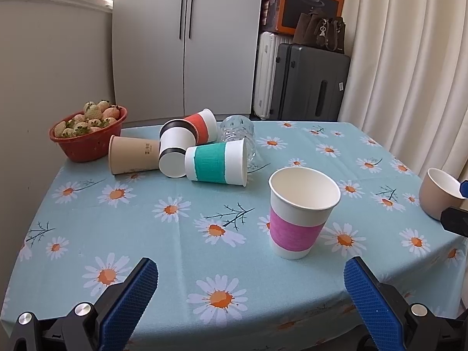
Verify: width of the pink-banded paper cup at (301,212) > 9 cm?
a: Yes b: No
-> b
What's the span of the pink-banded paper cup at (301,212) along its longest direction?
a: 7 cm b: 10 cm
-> b
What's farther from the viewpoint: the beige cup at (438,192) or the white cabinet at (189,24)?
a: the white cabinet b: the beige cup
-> a
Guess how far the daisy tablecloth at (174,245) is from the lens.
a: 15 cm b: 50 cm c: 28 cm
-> c
